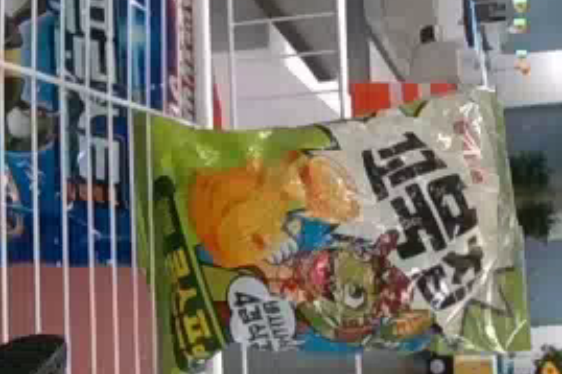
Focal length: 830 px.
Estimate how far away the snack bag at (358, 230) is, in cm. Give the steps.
Physical size ≈ 22.2 cm
Edges: (140, 257), (511, 212)
Apparent size = √((511 - 140)² + (257 - 212)²) = 374 px
Depth = focal length · physical size / apparent size = 830 · 22.2 / 374 = 49.3 cm
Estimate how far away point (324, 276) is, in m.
0.46
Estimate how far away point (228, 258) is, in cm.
45.4
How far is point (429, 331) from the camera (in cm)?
47.5
